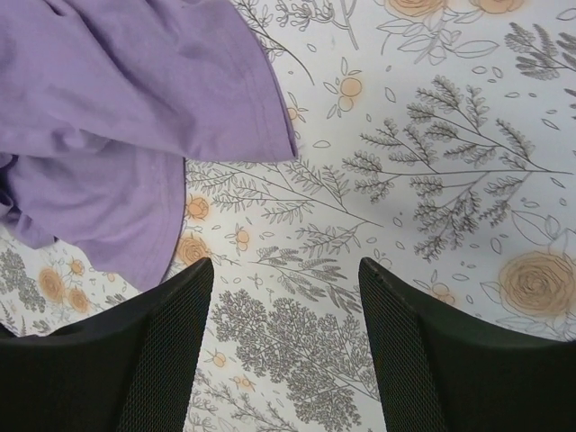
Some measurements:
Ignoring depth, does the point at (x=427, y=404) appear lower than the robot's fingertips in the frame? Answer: Yes.
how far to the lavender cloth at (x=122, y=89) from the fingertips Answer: About 22 centimeters.
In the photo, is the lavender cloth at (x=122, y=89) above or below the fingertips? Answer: Above.
